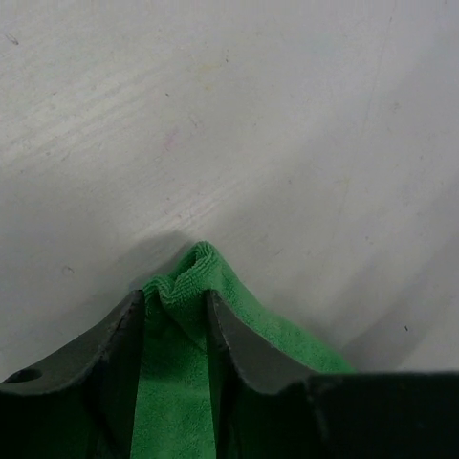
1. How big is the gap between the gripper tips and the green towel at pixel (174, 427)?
7.5cm.
